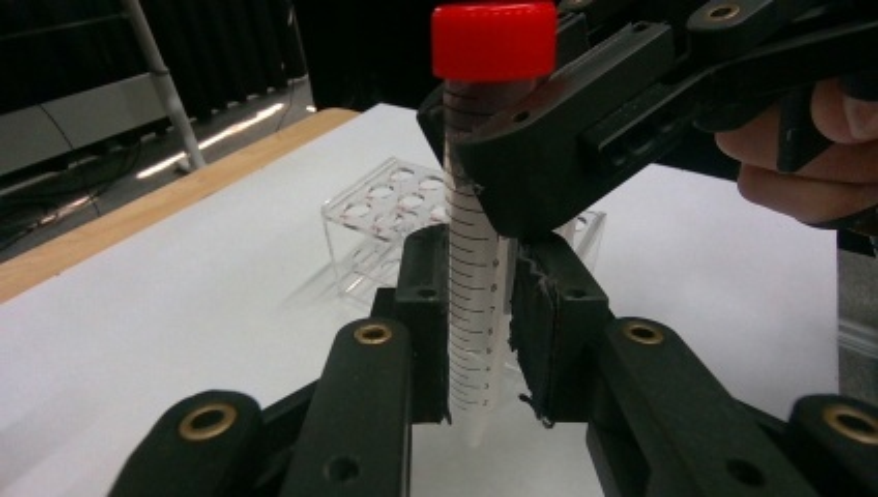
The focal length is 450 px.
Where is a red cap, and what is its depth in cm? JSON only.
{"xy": [491, 36], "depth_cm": 6.8}
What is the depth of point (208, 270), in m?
0.348
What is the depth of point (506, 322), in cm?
10.2
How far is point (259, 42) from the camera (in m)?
2.228
